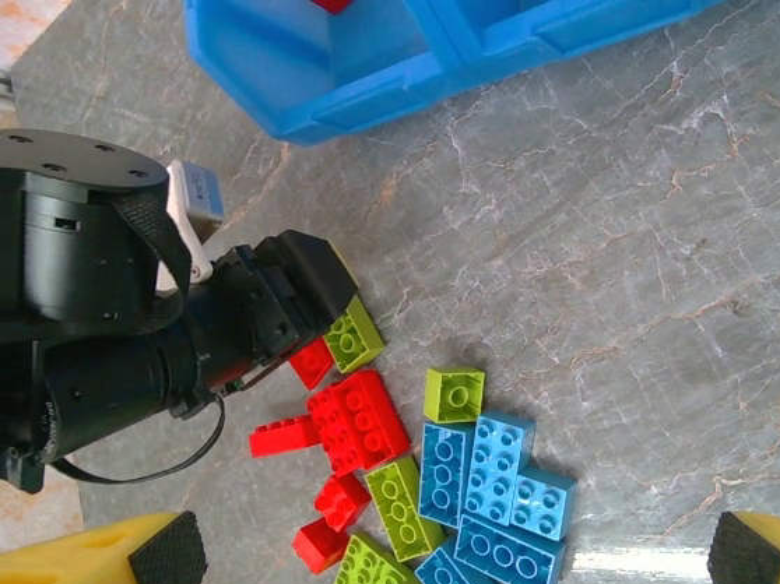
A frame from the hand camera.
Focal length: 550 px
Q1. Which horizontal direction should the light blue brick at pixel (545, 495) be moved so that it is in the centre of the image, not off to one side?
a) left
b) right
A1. a

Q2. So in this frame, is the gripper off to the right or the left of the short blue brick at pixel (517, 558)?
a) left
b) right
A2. a

